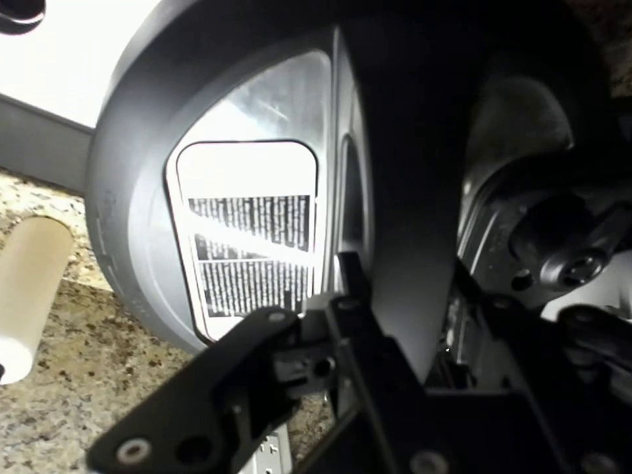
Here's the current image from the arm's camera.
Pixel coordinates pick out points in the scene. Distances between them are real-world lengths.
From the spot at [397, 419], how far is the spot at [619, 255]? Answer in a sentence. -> That's roughly 64.7 cm.
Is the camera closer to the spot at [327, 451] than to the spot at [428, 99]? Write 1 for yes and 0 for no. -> 1
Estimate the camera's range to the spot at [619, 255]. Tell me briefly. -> Roughly 61.0 cm.
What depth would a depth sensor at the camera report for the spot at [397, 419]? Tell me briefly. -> Roughly 7.8 cm from the viewpoint.
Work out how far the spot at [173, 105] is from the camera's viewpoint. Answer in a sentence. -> The camera is 14.5 cm from the spot at [173, 105].
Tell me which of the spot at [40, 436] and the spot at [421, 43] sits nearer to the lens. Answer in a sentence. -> The nearer one is the spot at [421, 43].
